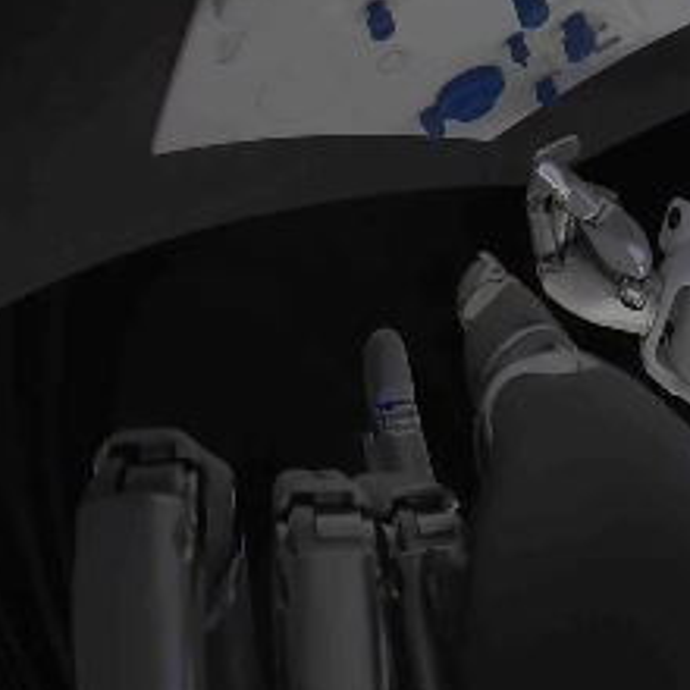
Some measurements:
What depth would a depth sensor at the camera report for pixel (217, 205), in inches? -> 15.7 inches
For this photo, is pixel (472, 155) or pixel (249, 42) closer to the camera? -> Pixel (249, 42)
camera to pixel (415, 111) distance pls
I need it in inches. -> 14.5 inches
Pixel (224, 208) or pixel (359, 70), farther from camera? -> Pixel (224, 208)
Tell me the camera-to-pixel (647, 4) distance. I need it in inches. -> 9.5 inches
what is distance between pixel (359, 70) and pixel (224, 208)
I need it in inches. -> 7.3 inches
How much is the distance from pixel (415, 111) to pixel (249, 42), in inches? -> 7.6 inches
